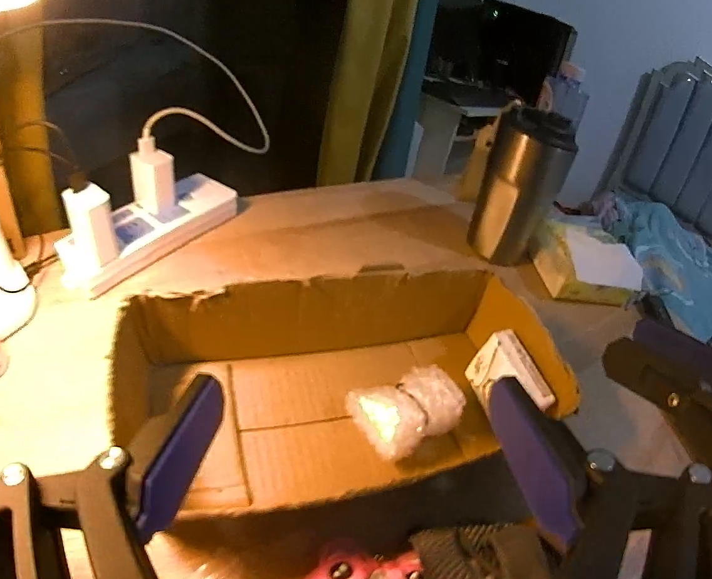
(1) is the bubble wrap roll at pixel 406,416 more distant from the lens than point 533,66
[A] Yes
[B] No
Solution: [B] No
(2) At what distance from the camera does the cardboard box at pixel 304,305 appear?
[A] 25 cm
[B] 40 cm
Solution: [A] 25 cm
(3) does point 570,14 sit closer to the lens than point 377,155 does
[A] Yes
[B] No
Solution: [B] No
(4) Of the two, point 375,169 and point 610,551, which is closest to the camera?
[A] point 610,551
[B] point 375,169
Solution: [A] point 610,551
